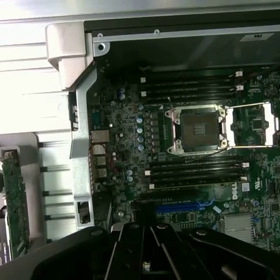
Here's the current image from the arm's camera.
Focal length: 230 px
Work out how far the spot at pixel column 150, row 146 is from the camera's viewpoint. 35.3 centimeters
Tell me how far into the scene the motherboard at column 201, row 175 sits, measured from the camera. 35.7 centimeters
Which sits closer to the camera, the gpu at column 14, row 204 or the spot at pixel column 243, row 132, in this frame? The gpu at column 14, row 204
